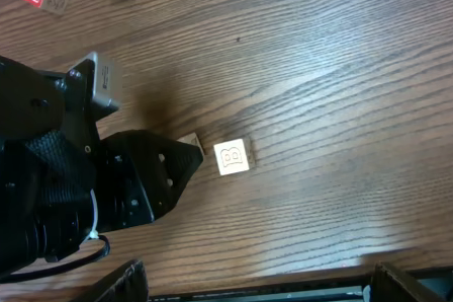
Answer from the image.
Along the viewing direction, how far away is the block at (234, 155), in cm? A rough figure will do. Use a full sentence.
From the lens, the block at (234, 155) is about 31 centimetres away.

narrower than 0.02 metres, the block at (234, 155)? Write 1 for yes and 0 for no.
0

